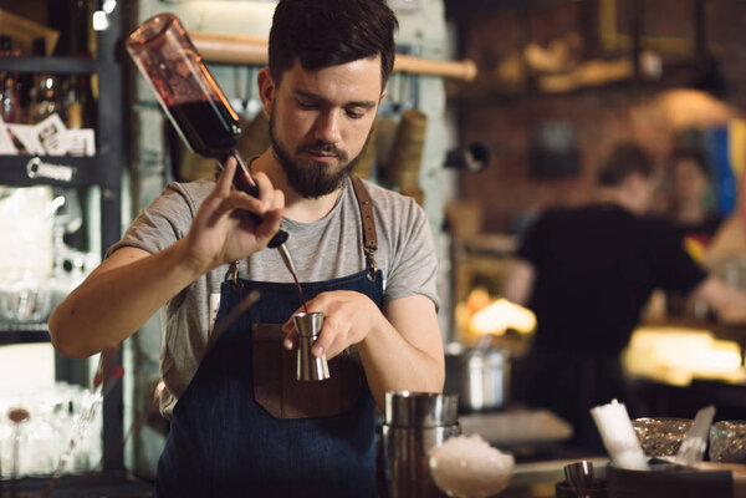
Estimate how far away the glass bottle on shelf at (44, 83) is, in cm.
268.0
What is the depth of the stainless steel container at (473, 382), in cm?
317.0
